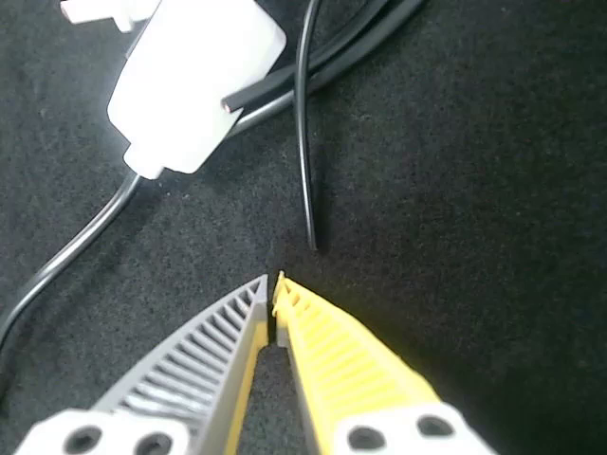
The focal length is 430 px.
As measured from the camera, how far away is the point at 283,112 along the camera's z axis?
0.13 metres

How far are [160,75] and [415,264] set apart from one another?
0.279 feet

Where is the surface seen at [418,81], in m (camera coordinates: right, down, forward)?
(0.033, -0.042, 0.124)

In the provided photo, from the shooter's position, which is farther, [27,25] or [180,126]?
[27,25]

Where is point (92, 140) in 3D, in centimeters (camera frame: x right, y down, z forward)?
(-7.2, -3.0, 14.7)

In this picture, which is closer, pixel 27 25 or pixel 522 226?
pixel 522 226

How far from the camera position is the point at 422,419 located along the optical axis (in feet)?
0.24

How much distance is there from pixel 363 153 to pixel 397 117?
1.4cm

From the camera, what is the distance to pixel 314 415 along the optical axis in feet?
0.27

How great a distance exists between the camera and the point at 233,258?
0.440 feet

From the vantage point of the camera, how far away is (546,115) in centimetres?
11.6

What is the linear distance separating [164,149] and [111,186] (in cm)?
4.0

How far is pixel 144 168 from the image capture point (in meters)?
0.12

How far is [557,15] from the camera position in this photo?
0.12 metres

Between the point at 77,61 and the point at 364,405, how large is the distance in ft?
0.47

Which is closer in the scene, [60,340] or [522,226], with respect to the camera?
[522,226]

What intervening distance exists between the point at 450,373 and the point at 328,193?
0.06m

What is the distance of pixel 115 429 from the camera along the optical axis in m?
0.07

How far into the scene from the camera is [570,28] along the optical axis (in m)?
0.12

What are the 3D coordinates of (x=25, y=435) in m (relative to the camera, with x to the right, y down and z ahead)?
(-0.098, 0.073, 0.150)

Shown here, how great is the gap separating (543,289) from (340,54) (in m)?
0.09
